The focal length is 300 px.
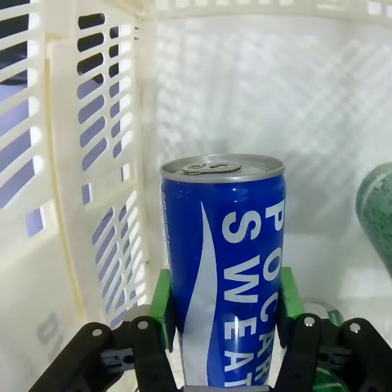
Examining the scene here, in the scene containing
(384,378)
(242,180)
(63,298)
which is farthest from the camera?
(63,298)

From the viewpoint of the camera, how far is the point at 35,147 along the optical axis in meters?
0.099

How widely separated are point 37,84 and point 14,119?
1.8 cm

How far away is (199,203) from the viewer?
0.101 m

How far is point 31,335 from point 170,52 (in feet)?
0.561

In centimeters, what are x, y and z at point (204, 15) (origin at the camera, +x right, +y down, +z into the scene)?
(0.5, -11.1, 15.9)

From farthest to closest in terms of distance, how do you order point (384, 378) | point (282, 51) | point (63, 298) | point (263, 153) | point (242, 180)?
1. point (263, 153)
2. point (282, 51)
3. point (63, 298)
4. point (242, 180)
5. point (384, 378)

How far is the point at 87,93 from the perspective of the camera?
129 millimetres

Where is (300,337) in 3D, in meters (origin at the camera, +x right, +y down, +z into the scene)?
(0.035, 0.048, 0.088)

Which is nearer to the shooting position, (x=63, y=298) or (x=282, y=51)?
(x=63, y=298)

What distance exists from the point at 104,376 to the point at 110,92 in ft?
0.446

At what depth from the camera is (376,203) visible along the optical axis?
13.6cm

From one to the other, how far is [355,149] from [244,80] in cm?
8.0

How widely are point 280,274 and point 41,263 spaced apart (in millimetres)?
100

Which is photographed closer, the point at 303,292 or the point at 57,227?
the point at 57,227

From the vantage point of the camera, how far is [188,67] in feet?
0.567

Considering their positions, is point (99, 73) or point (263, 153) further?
point (263, 153)

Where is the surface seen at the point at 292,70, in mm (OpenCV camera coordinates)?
(57, -75, 159)

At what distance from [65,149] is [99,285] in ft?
0.249

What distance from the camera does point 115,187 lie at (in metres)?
0.167

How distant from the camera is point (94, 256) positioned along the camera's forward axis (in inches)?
5.78

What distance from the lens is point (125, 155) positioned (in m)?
0.177

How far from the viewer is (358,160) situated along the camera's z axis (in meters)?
0.165
